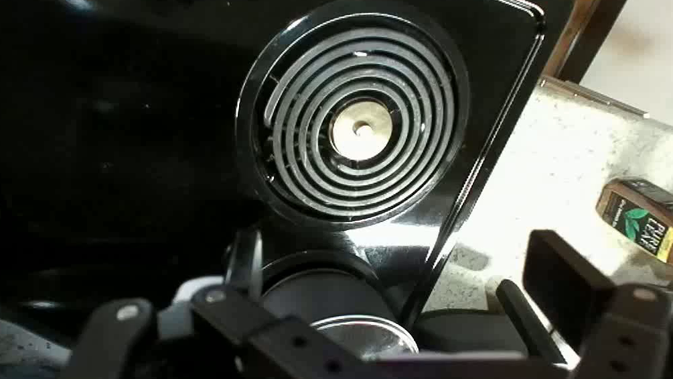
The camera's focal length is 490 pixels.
Comparing how far the tea bottle @ column 649, row 223 and the handle @ column 3, row 343 are from the camera, the nearer is the handle.
The distance separating the handle @ column 3, row 343 and the tea bottle @ column 649, row 223 is roughly 27.7 inches.
Of the surface at column 331, row 29 and the surface at column 357, row 291, the one farther from the camera is the surface at column 357, row 291.
When the surface at column 116, row 97 and the surface at column 282, row 259 are compared by camera distance, the farther is the surface at column 282, row 259.
The distance from the camera to the surface at column 240, row 65 is 16.5 inches.
